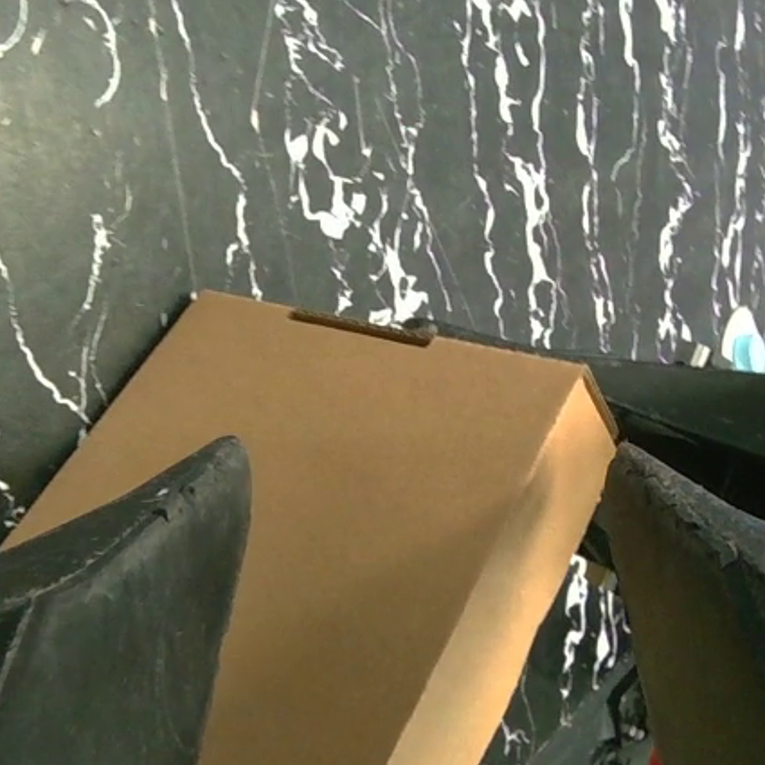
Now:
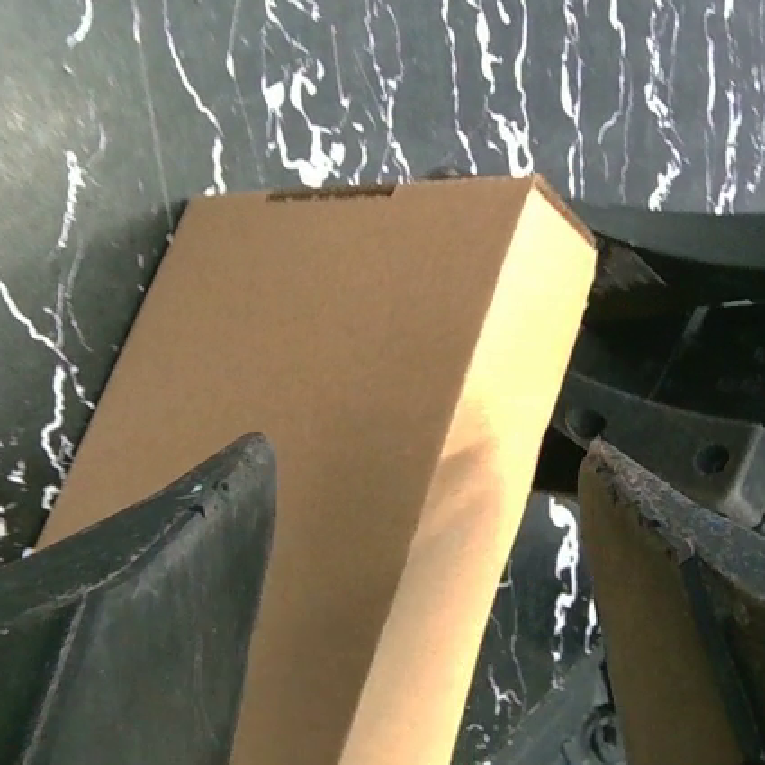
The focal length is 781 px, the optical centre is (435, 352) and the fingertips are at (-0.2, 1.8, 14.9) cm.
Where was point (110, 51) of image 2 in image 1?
[137, 110]
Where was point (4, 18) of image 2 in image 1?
[33, 83]
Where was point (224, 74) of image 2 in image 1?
[248, 129]
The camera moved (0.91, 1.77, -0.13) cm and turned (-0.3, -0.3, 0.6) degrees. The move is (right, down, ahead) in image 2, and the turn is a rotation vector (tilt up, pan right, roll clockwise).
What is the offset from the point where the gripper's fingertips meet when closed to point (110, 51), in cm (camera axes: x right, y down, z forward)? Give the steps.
In image 1: (137, 110)
Lens distortion: small
Corrected for the turn = (137, 110) rotated by (0.3, 0.3, -0.6) degrees = (139, 109)
Disparity in y = 109 - 51 = 58 px
Pixels from centre = 109 - 352 = -243 px
Depth = (focal length * move down - pixels from centre * move ahead) / disparity = (781 * 1.77 - (-243) * (-0.13)) / 58 = (1382.37 - 31.59) / 58 = 1350.78 / 58 = 23.3 cm
Right of the camera ≈ -9.8 cm
Down from the camera ≈ -9.1 cm
From the fingertips = (right, down, depth) - fingertips = (-9.8, -9.1, 23.3) - (-0.2, 1.8, 14.9) = (-9.6, -10.9, 8.4) cm
Between the fingers? no
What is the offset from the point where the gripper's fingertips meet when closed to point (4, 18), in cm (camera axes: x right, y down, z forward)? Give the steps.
In image 1: (33, 83)
Lens distortion: small
Corrected for the turn = (33, 83) rotated by (0.3, 0.3, -0.6) degrees = (35, 83)
Disparity in y = 83 - 18 = 65 px
Pixels from centre = 83 - 352 = -269 px
Depth = (focal length * move down - pixels from centre * move ahead) / disparity = (781 * 1.77 - (-269) * (-0.13)) / 65 = (1382.37 - 34.97) / 65 = 1347.4 / 65 = 20.7 cm
Right of the camera ≈ -11.6 cm
Down from the camera ≈ -8.9 cm
From the fingertips = (right, down, depth) - fingertips = (-11.6, -8.9, 20.7) - (-0.2, 1.8, 14.9) = (-11.4, -10.7, 5.8) cm
Between the fingers? no
